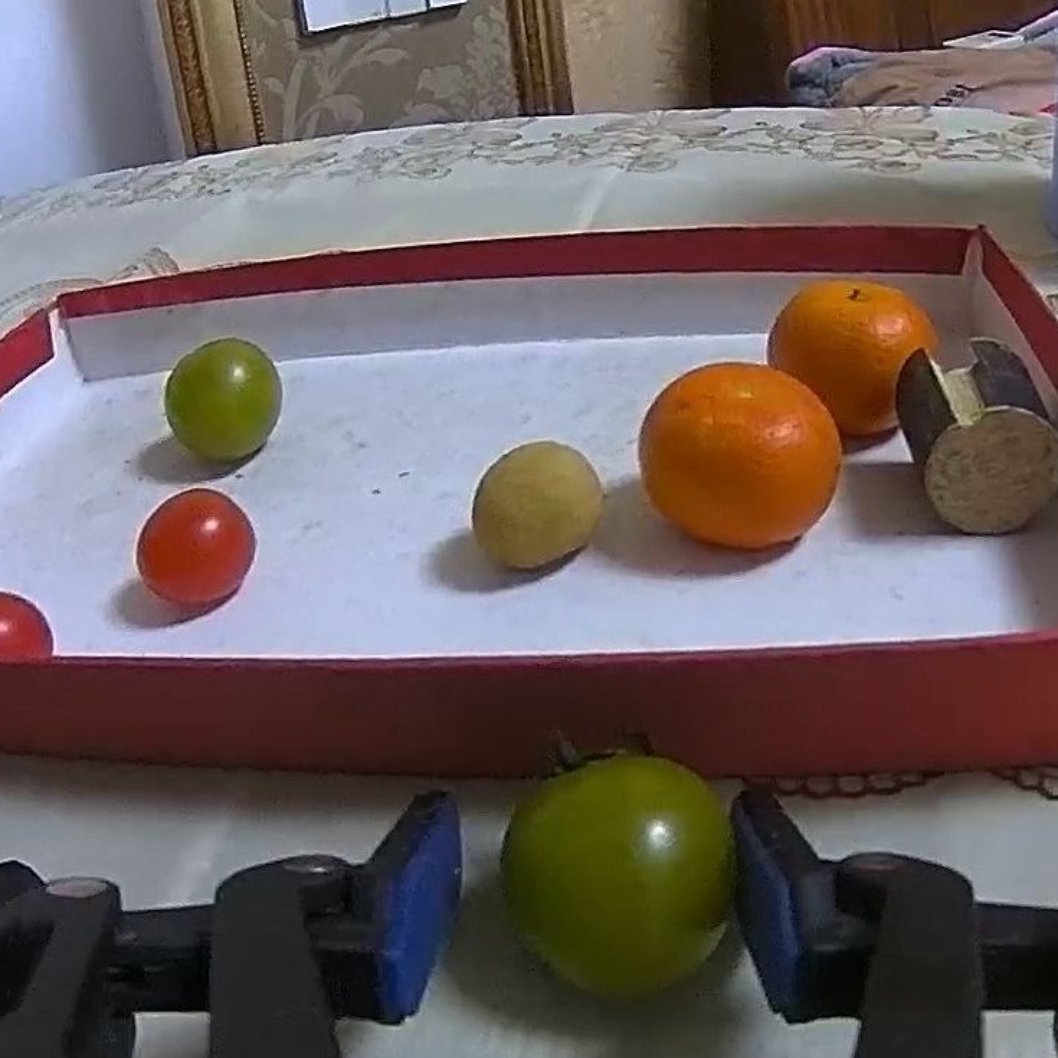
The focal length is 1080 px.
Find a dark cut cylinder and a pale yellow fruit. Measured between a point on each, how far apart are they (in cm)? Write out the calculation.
Dark cut cylinder: at (991, 458), depth ≈ 21.9 cm
Pale yellow fruit: at (536, 510), depth ≈ 22.4 cm
Offset in the image plane ≈ 9.8 cm
Depth offset = 22.4 - 21.9 = 0.5 cm
Total distance = √(offset in the image plane² + depth offset²) = √(9.8² + 0.5²) = 9.8 cm
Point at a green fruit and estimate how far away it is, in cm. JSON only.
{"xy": [223, 393], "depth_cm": 27.8}
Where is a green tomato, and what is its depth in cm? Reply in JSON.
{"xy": [615, 854], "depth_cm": 12.4}
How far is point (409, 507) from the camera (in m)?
0.26
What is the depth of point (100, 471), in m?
0.30
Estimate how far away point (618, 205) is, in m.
0.46
